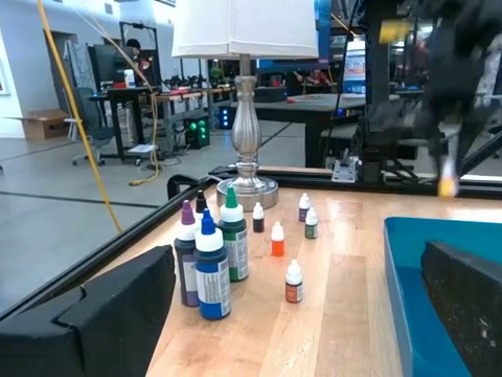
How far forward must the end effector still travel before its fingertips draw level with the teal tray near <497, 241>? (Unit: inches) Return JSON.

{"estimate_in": 10.1}

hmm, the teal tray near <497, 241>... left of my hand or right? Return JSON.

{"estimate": "right"}

